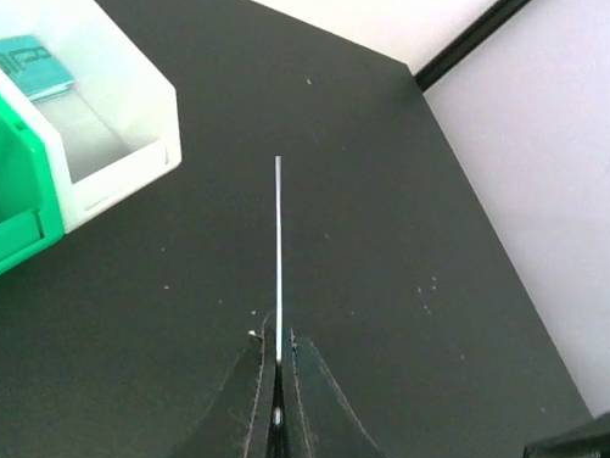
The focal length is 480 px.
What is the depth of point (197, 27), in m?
0.575
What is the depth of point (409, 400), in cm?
44.7
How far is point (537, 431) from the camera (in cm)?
53.2
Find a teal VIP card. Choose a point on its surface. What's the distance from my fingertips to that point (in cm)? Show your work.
Where the fingertips would meet: at (278, 359), depth ≈ 9.6 cm
Teal VIP card: at (23, 57), depth ≈ 38.3 cm
Forward = object depth - fingertip depth = 38.3 - 9.6 = 28.7 cm
Right of the fingertips ≈ -20.4 cm
Down from the fingertips ≈ -14.4 cm
Total distance = sqrt(forward^2 + right^2 + down^2) = sqrt(28.7^2 + (-20.4)^2 + (-14.4)^2) = 38.0 cm
